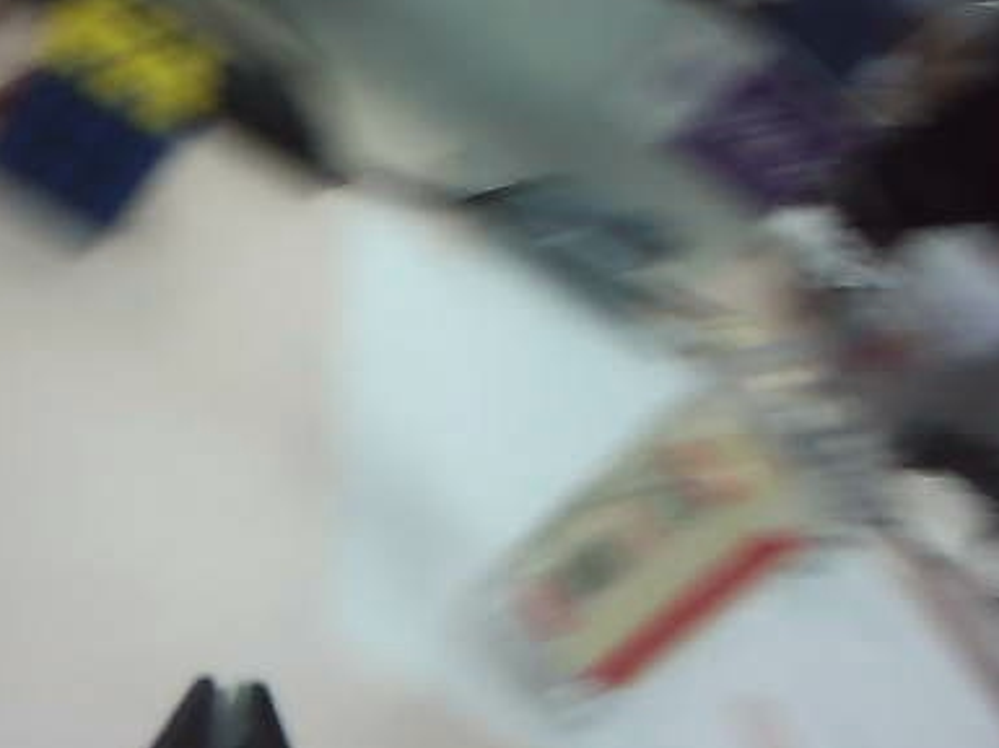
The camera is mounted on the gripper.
Question: Someone who gets it wrong says the colour cube at 102,99 is on which side of the gripper in the camera view, left or right?
Answer: Right

Question: If a spotlight crossed the photo starting at the left edge, would it light the bottle at 660,549 after or before lighting the centre?
Answer: After

Question: If this photo were printed on thin paper and viewed from the front, which side would the colour cube at 102,99 be on, right or left?
Answer: Left

Question: For the longest reach from an image edge to the bottle at 660,549, should the arm enter from the right or left edge?
Answer: Left

